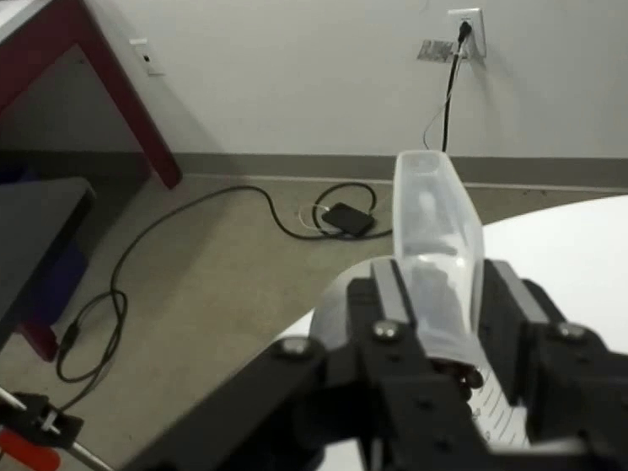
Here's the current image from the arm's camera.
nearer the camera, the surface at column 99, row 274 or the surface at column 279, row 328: surface at column 279, row 328
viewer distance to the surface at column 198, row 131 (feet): 6.0
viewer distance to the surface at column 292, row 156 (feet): 5.9
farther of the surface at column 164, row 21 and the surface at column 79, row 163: surface at column 79, row 163
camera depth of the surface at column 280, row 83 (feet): 5.2
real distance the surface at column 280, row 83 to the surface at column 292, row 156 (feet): 0.8
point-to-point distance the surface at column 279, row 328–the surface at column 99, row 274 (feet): 2.2
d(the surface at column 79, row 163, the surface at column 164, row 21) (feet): 2.6
